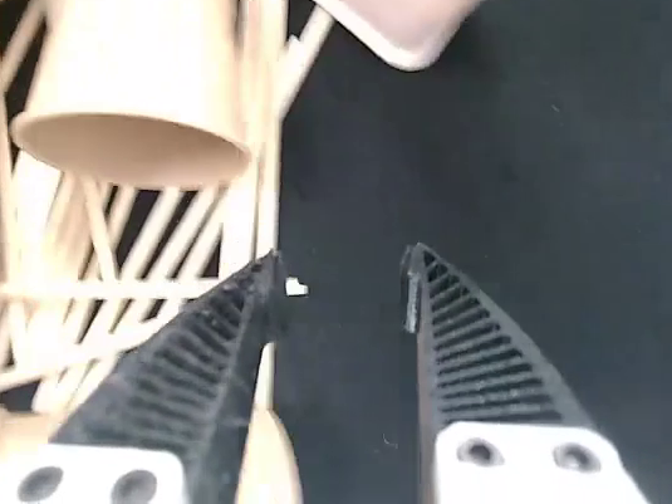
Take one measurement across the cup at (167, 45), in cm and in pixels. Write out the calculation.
Actual span ≈ 6.1 cm
Edges: (44, 45), (236, 45)
Span in pixels = 236 - 44 = 192 px
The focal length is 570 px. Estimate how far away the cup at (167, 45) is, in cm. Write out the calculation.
Depth = focal length · actual span / span in pixels = 570 · 6.1 / 192 = 18.1 cm
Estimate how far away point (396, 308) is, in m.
0.25
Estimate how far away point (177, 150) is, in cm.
22.5
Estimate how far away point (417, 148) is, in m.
0.26
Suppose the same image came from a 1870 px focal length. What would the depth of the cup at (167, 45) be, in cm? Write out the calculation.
Depth = focal length · actual span / span in pixels = 1870 · 6.1 / 192 = 59.4 cm
